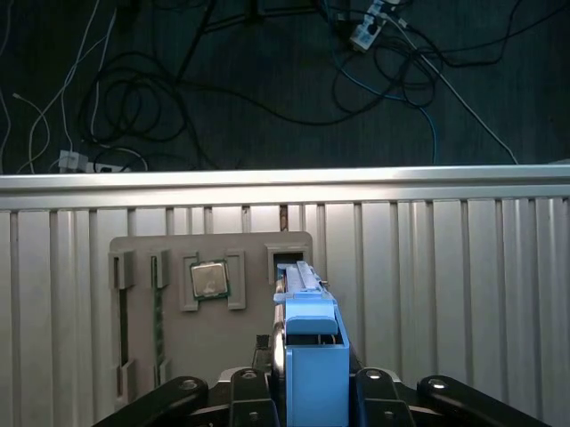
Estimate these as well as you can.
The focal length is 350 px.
the processor chip measured width (cm): 3.4
range to the processor chip (cm): 35.0
the grey parts holder depth from viewpoint (cm): 35.7
